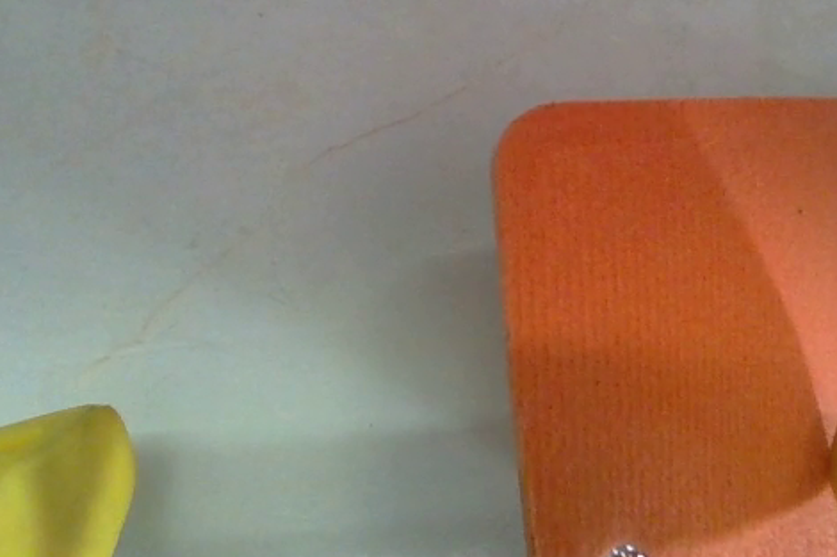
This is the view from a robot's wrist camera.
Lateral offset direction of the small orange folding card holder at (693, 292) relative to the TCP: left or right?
Right.
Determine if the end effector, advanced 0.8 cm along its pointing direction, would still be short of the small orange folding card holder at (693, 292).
Yes.
